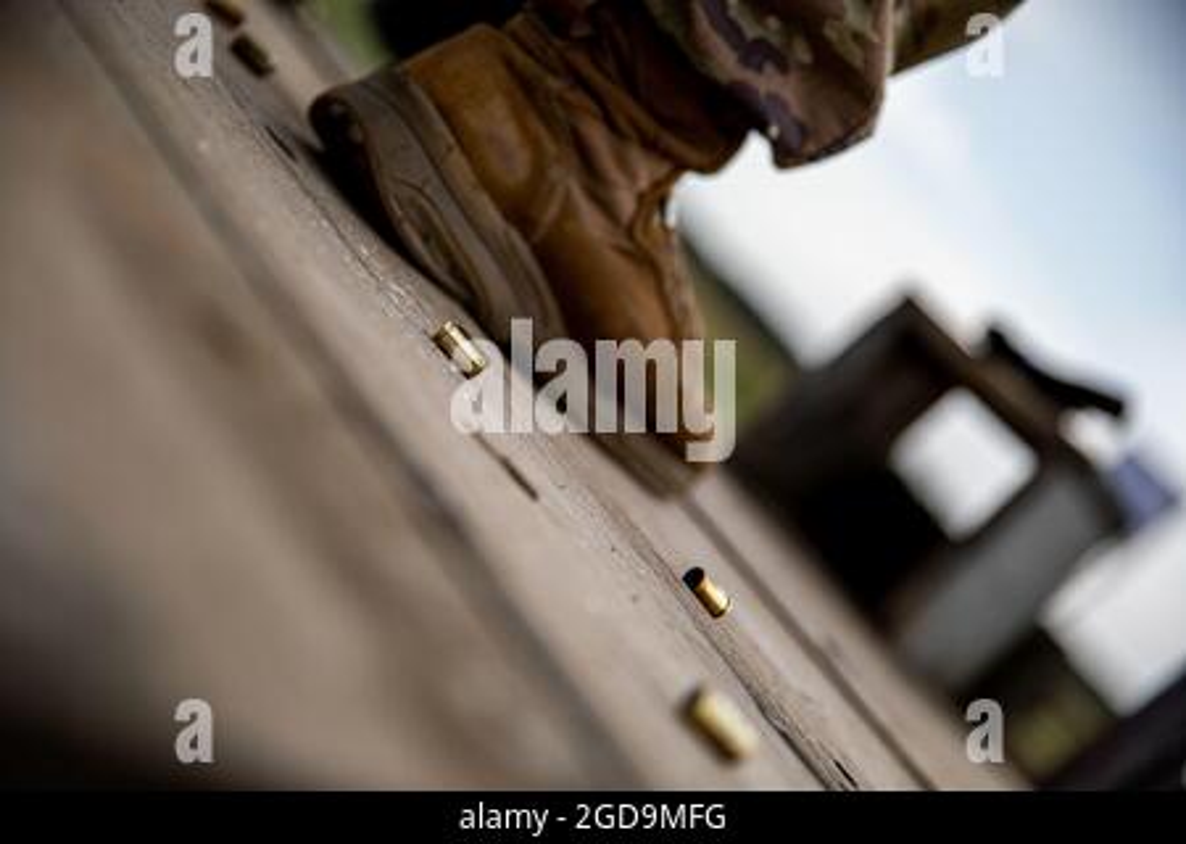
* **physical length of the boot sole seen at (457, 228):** 29.0cm.
